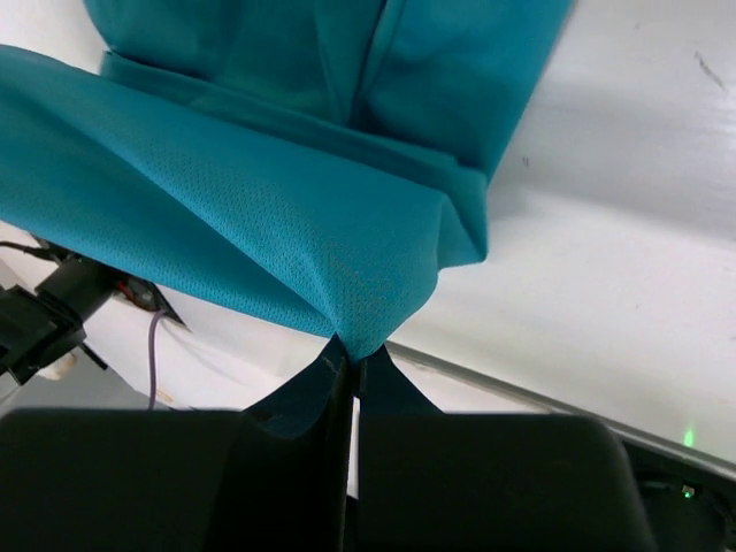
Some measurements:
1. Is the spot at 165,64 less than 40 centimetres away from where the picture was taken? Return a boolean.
true
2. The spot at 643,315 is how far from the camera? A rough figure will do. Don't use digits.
twenty-four centimetres
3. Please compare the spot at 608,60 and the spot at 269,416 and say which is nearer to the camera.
the spot at 269,416
